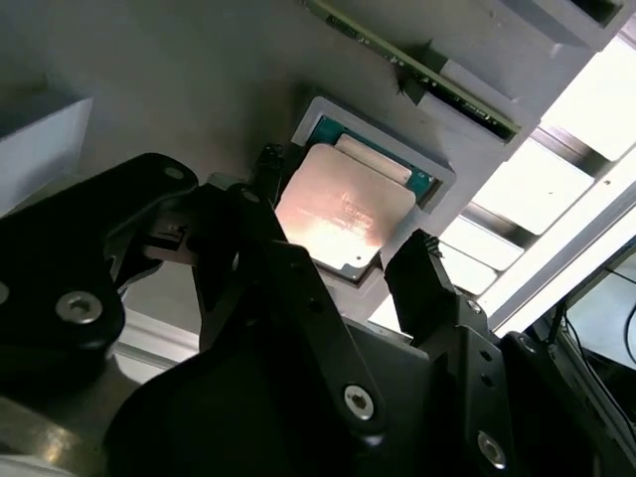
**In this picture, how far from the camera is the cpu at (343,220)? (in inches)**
5.7 inches

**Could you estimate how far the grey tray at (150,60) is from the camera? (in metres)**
0.130 metres

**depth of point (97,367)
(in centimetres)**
6.1 centimetres

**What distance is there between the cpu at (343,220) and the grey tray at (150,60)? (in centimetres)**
8.5 centimetres

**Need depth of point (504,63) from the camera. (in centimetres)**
12.8 centimetres

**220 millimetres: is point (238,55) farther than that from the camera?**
no

